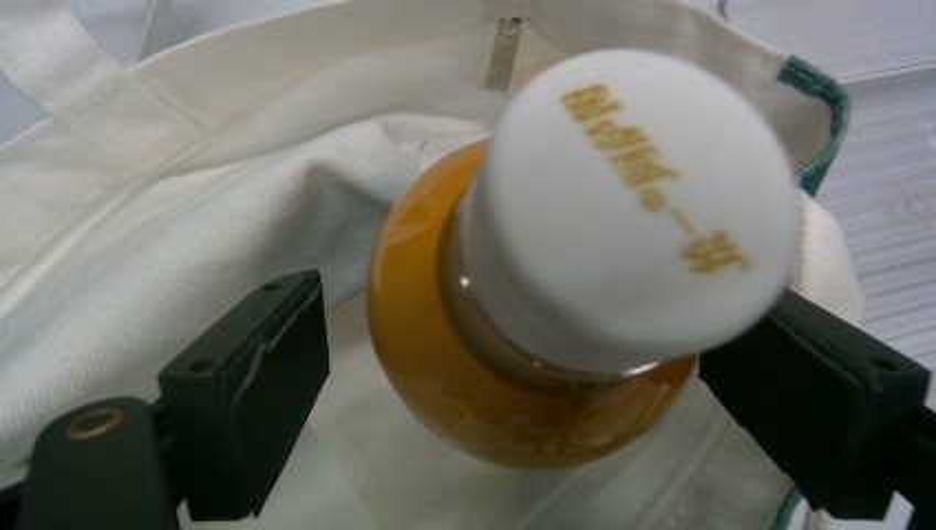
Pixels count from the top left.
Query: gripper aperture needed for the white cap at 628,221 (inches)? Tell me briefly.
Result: To grasp the white cap at 628,221, the gripper must open about 1.1in.
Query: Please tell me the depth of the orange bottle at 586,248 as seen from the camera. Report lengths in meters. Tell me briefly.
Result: In camera coordinates, the orange bottle at 586,248 has a depth of 0.041m.
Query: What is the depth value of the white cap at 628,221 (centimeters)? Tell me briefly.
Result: Seen from the camera, the white cap at 628,221 lies at a depth of 4.1cm.
